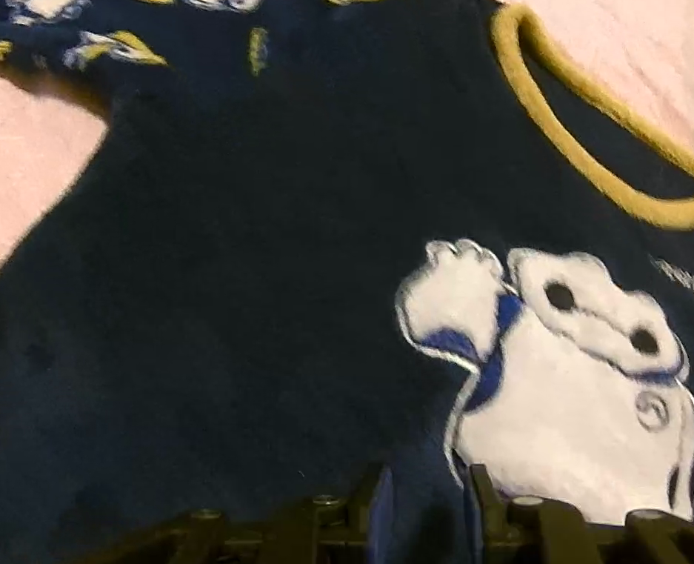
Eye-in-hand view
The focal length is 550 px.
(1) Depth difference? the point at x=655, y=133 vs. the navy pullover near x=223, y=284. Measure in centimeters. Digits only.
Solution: 14.1
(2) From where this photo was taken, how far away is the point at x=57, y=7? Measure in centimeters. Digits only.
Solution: 24.6
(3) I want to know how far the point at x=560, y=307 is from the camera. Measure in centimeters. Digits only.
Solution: 22.8
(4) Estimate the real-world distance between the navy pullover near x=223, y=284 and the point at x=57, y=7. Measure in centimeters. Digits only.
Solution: 20.2
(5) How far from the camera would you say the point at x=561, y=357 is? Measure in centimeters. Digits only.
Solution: 21.4
